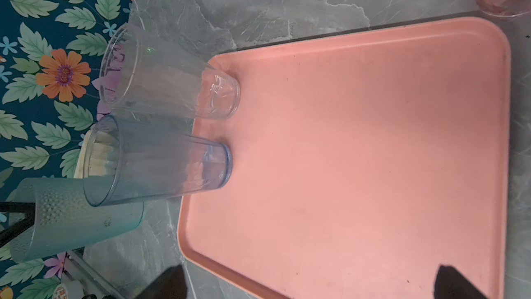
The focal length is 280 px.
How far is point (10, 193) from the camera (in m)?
0.555
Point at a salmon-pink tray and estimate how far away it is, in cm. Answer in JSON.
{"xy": [365, 135], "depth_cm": 27.3}
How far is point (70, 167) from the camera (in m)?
0.622
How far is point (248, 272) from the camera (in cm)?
33.1
